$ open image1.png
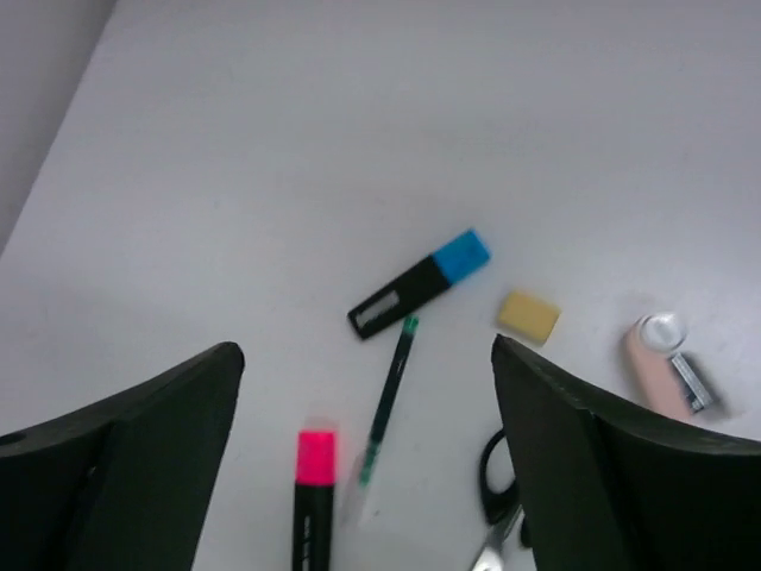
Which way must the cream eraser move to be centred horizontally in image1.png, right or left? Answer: left
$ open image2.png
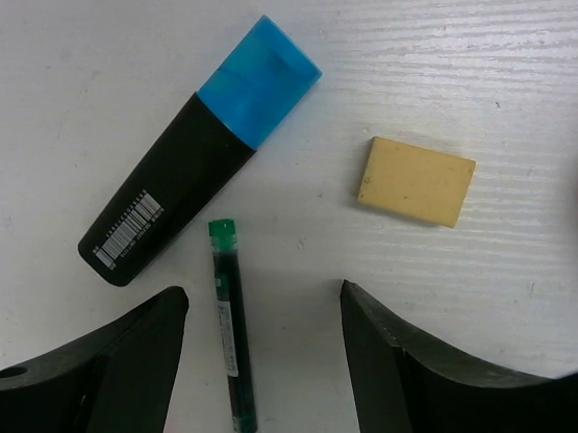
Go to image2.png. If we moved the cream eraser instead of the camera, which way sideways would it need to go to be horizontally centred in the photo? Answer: left
